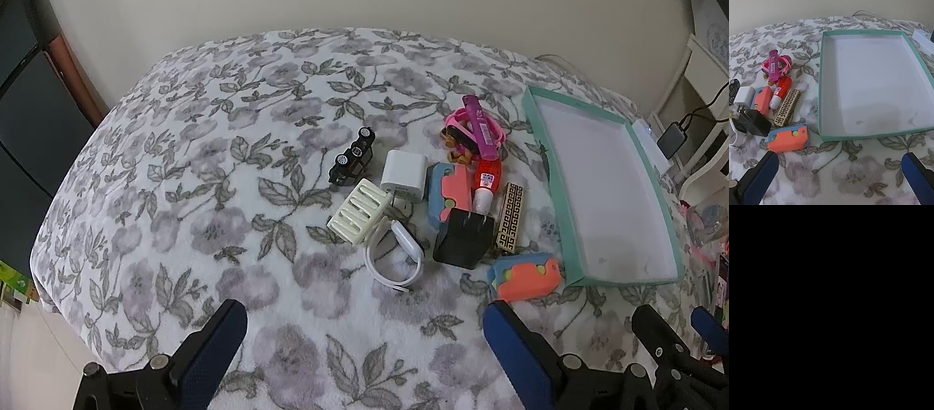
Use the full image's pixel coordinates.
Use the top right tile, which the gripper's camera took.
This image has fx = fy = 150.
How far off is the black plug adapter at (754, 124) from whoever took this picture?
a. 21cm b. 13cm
a
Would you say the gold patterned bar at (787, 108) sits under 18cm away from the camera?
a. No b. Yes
a
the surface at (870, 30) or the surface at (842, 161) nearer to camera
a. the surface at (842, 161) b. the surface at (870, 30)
a
